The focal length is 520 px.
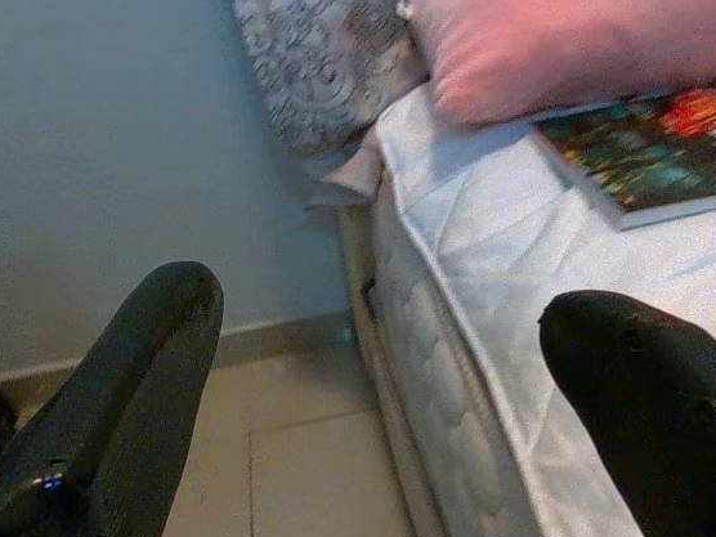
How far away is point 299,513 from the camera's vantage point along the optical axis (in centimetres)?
83.8

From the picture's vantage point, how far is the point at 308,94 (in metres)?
0.614

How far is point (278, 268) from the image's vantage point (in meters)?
0.941

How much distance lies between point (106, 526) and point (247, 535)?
872mm

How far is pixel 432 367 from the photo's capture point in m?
0.441

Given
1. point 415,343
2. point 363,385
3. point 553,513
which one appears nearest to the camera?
point 553,513

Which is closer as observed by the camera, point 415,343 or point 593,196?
point 593,196

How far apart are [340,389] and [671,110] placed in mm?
734

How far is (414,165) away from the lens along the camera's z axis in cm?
50.9

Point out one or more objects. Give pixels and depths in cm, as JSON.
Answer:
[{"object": "book", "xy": [653, 151], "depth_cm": 40.4}, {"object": "pillow", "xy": [576, 28], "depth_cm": 42.5}]

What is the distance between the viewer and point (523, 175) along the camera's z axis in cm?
43.8

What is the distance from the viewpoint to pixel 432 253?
1.440 ft

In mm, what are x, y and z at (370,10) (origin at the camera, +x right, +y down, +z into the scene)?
(14, -296, 594)

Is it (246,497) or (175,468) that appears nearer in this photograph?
(175,468)

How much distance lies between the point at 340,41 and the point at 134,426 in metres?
0.600

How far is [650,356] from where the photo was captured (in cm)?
7.5

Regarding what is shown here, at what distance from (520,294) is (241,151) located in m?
0.585

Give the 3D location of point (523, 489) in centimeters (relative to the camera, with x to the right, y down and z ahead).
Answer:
(8.8, 11.7, 27.8)
